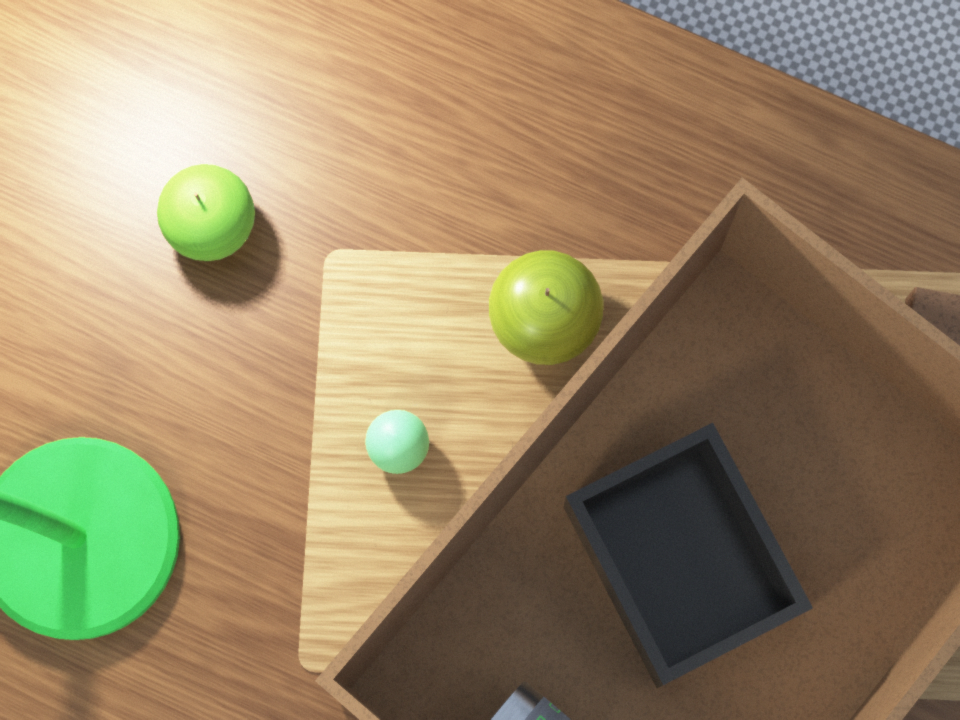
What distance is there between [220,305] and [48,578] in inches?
8.05

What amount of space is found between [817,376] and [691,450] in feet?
0.340

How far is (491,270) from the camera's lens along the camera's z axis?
1.162m

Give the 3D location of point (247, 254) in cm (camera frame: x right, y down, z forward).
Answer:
(-15.2, -6.9, 116.8)

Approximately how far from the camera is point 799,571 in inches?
43.82

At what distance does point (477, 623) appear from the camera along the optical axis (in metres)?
1.109

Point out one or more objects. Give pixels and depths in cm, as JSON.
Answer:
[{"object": "tray", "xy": [685, 555], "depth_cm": 111.3}]

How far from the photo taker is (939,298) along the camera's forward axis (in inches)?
44.16

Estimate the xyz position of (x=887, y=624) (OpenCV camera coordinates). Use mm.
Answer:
(252, 163, 1105)

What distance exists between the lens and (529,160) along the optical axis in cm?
118.0

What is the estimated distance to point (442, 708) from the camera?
1098mm

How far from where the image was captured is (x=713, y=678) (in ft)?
3.607

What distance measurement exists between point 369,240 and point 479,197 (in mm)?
78

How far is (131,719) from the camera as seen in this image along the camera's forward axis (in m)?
1.103

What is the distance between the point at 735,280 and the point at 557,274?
0.132 meters
